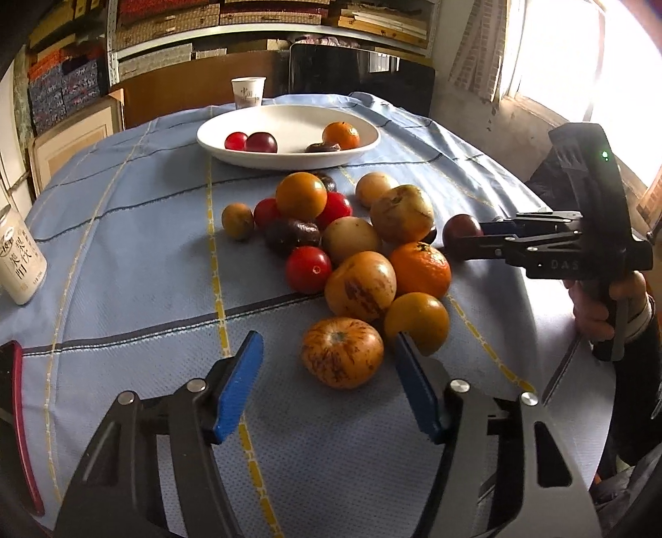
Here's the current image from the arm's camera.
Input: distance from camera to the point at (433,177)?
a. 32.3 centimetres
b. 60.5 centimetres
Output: a.
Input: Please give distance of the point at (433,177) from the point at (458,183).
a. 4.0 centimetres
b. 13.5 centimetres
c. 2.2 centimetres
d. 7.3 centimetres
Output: a.
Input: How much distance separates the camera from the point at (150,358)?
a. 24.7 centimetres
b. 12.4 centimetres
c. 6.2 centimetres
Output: b.
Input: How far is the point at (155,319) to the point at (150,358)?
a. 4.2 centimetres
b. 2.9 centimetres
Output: b.
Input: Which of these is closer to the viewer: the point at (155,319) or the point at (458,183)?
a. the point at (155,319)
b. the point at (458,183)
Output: a.
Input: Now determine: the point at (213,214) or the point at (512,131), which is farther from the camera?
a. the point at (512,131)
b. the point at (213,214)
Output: a.
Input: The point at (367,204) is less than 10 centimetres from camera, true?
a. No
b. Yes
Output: a.
